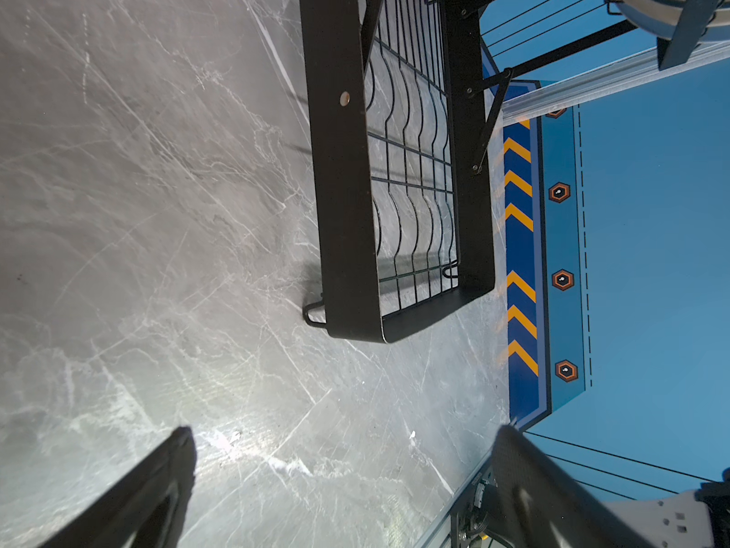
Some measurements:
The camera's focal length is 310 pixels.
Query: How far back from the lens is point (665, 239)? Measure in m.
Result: 0.659
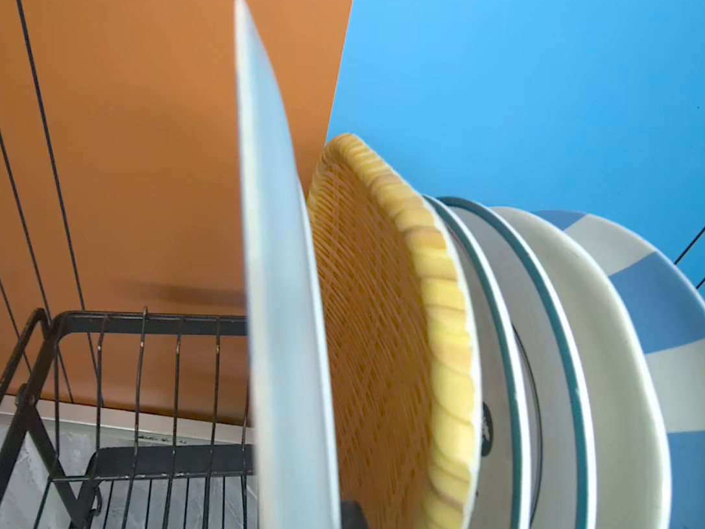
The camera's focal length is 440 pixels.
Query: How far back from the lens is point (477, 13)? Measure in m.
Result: 0.281
